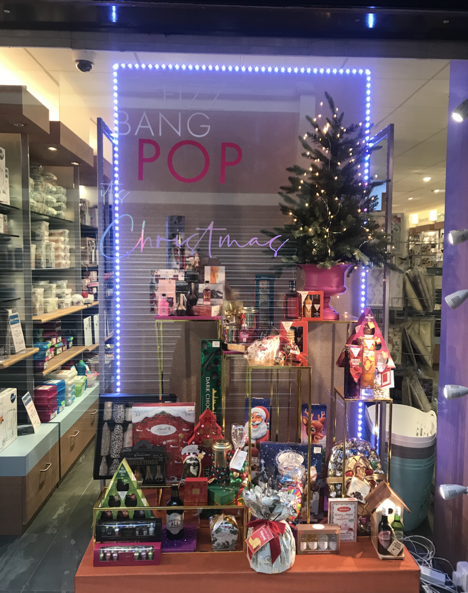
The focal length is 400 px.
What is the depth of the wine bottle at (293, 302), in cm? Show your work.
Opposite edges: (291, 279), (293, 319)
True span: about 21.5 cm
Span in the image = sqrt((293 - 291)^2 + (319 - 279)^2) = 40 px
Depth = focal length * true span / span in the image = 400 * 21.5 / 40 = 215.0 cm
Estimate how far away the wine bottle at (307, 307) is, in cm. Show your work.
Opposite edges: (308, 294), (306, 317)
True span: about 11.7 cm
Span in the image = sqrt((308 - 306)^2 + (317 - 294)^2) = 23 px
Depth = focal length * true span / span in the image = 400 * 11.7 / 23 = 203.5 cm
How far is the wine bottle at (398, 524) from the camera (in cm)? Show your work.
Opposite edges: (395, 507), (401, 542)
True span: about 16.2 cm
Span in the image = sqrt((401 - 395)^2 + (542 - 507)^2) = 36 px
Depth = focal length * true span / span in the image = 400 * 16.2 / 36 = 180.0 cm
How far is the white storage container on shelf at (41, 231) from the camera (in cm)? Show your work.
Opposite edges: (39, 220), (39, 241)
True span: about 13.5 cm
Span in the image = 241 - 220 = 21 px
Depth = focal length * true span / span in the image = 400 * 13.5 / 21 = 257.1 cm
